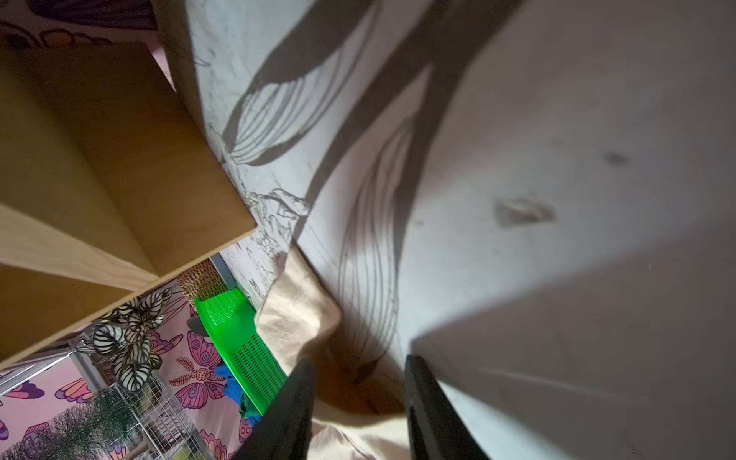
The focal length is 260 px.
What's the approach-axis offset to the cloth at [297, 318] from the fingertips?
2.2 inches
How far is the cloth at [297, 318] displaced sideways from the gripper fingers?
left by 1.6 inches
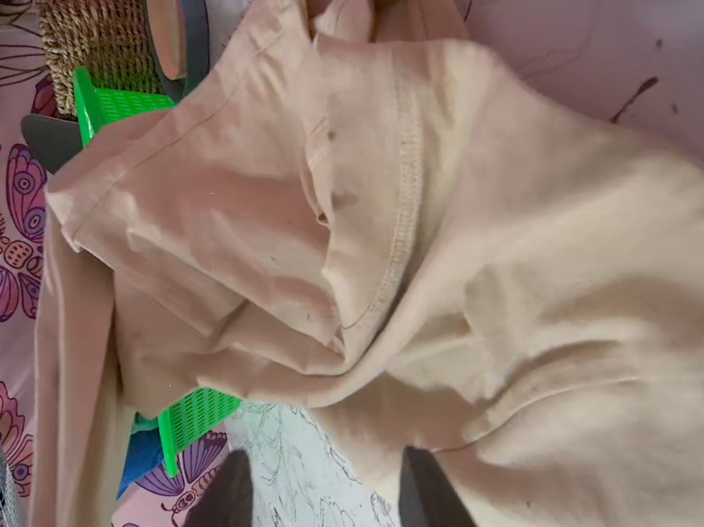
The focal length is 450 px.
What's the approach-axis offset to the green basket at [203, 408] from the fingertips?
10.6 inches
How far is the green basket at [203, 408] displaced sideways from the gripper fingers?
left by 5.2 inches
